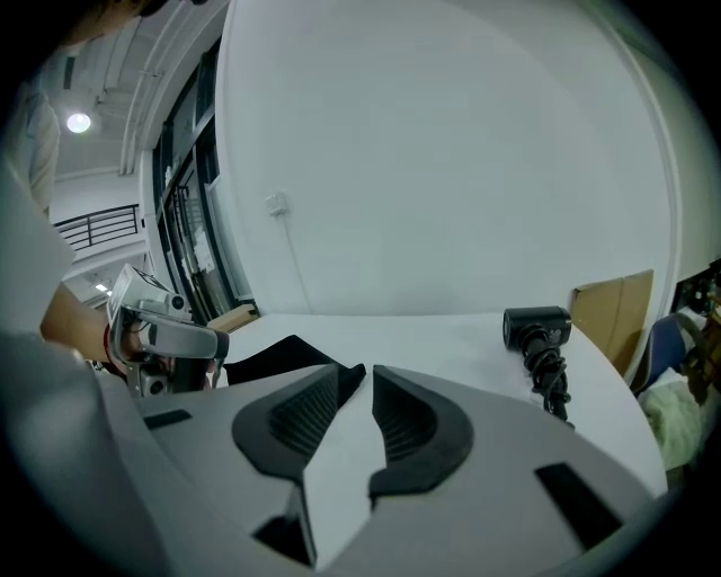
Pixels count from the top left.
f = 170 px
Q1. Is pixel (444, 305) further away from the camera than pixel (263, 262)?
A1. no

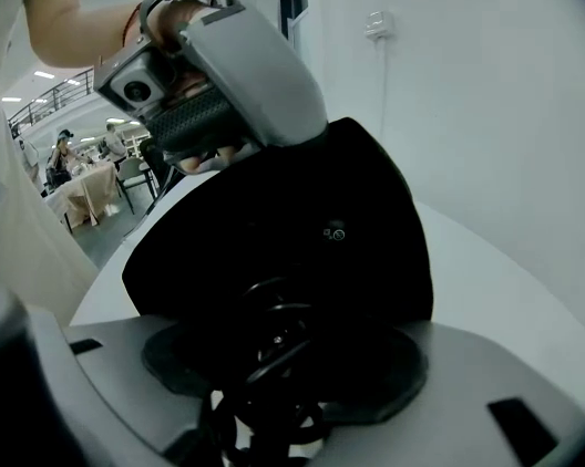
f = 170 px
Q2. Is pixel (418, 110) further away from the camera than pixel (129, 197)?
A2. no

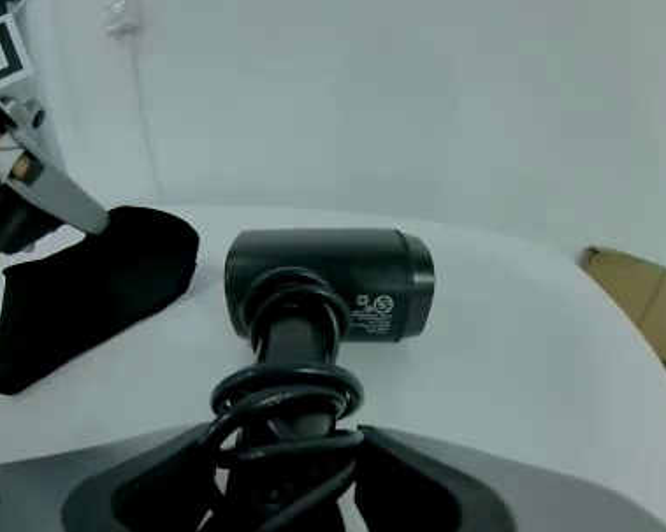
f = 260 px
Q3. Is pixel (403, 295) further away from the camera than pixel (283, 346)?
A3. yes

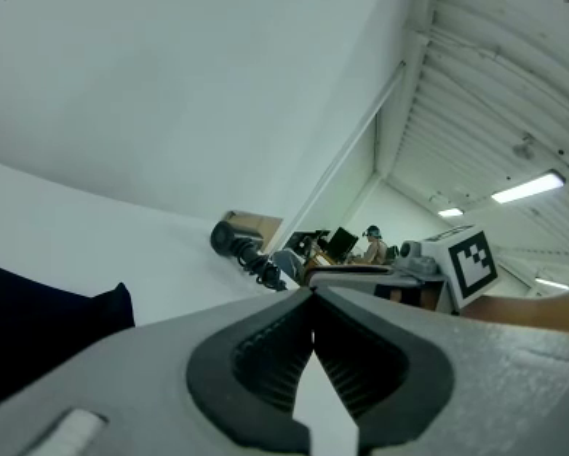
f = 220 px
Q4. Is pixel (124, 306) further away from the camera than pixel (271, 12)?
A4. no

